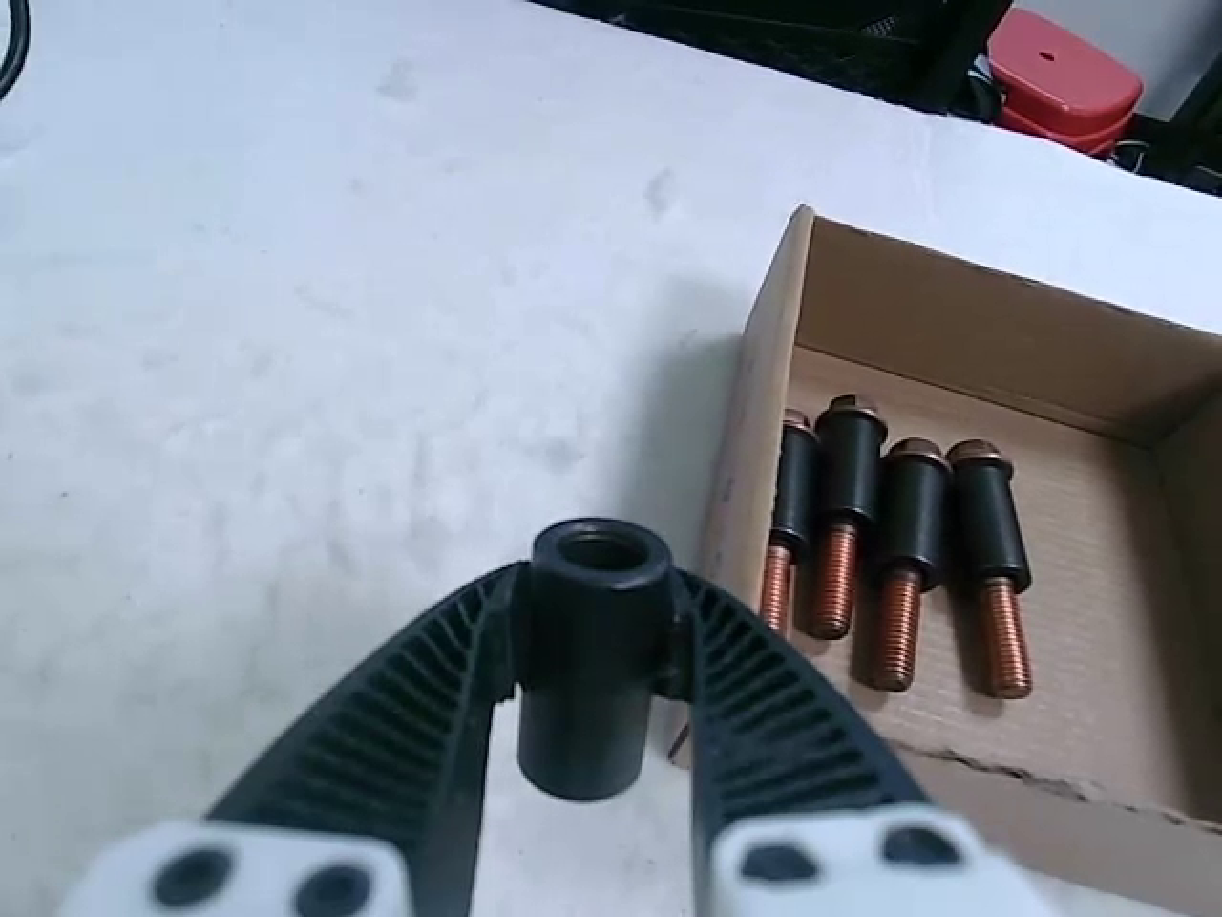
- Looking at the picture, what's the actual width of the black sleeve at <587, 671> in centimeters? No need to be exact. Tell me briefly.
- Roughly 2 centimetres.
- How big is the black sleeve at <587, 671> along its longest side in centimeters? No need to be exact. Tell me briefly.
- It measures roughly 4 centimetres.
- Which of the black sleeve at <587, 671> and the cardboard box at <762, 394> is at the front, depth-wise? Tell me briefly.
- The black sleeve is closer.
